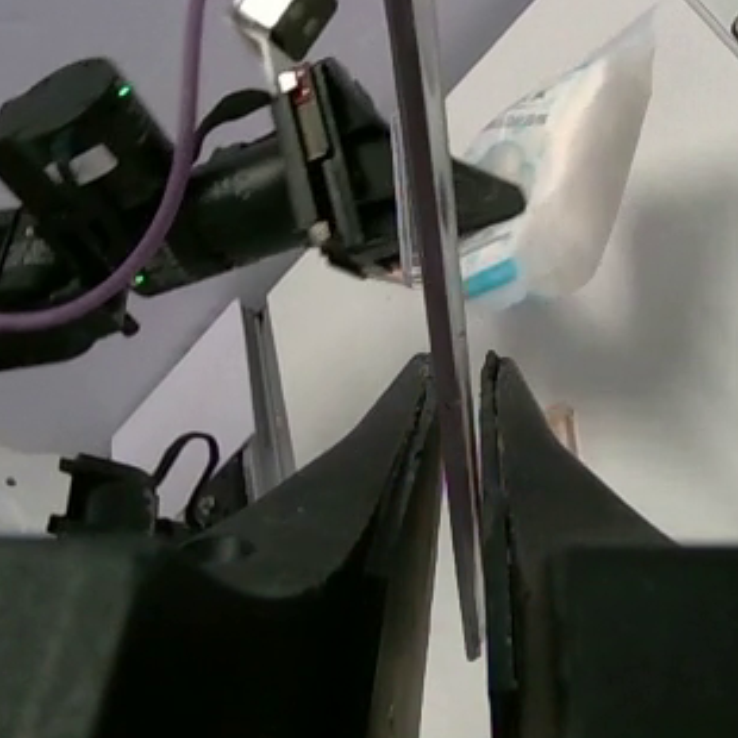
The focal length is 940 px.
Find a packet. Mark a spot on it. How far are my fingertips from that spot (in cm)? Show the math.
Where the fingertips would meet: pixel (468, 375), depth ≈ 14.9 cm
Packet: pixel (567, 163), depth ≈ 40.7 cm
Ahead = object depth - fingertip depth = 40.7 - 14.9 = 25.8 cm
Right of the fingertips ≈ 3.2 cm
Down from the fingertips ≈ -6.4 cm
Total distance = √(ahead² + right² + down²) = √(25.8² + 3.2² + (-6.4)²) = 26.8 cm
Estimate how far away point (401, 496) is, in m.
0.103
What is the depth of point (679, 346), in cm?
51.9
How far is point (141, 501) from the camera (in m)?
0.658
